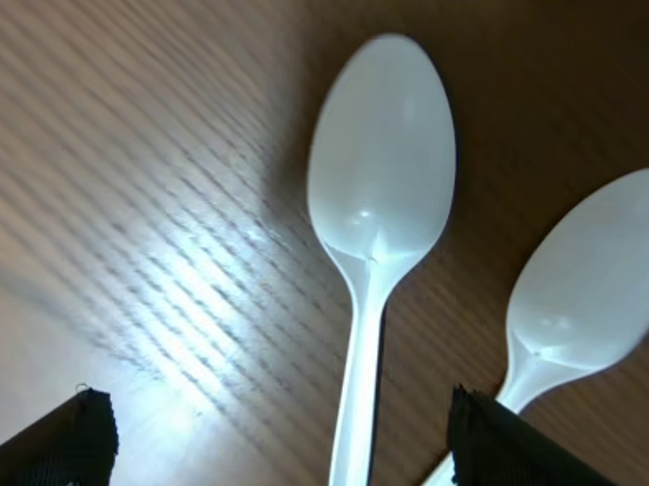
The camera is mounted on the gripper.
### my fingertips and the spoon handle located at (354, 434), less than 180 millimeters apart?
yes

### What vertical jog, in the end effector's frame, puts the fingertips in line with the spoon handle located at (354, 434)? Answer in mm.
down 55 millimeters

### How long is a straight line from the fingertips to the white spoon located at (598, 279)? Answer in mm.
100 millimeters

